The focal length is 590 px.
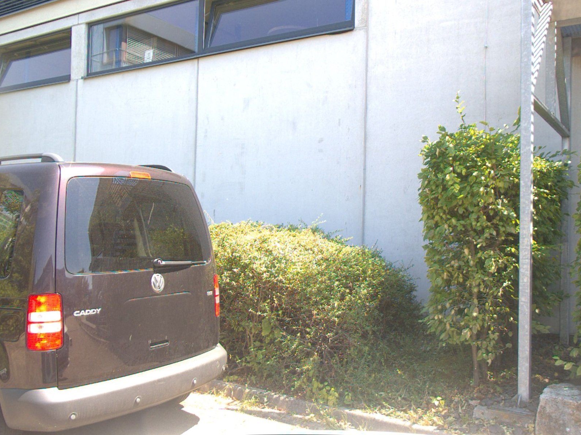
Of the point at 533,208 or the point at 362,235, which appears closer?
the point at 533,208

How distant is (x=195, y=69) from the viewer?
9.02 m

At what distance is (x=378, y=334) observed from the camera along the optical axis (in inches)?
201

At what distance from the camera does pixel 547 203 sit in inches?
199

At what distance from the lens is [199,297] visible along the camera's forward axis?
4.03 metres

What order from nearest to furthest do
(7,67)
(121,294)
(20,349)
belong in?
(20,349) < (121,294) < (7,67)

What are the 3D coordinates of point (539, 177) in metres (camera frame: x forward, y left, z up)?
(5.03, -2.14, 0.33)

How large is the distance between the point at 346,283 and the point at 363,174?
99.6 inches

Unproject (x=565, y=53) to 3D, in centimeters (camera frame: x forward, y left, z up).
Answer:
(594, -279, 160)

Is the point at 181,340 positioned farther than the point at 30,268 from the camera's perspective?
Yes

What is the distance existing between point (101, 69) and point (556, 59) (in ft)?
27.2

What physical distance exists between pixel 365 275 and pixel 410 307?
1.24 m

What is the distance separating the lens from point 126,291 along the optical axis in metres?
3.62

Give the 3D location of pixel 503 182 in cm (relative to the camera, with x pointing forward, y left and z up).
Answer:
(440, -160, 25)

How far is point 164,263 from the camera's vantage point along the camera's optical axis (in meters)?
3.86

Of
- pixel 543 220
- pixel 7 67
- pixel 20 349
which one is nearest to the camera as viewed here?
pixel 20 349

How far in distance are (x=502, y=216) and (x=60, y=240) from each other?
3149mm

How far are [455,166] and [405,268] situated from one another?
2753 millimetres

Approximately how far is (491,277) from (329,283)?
1.34 meters

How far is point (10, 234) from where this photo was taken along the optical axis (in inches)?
131

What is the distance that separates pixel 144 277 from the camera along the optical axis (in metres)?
3.74

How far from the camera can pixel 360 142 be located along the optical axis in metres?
7.44

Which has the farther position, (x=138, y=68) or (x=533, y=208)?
(x=138, y=68)
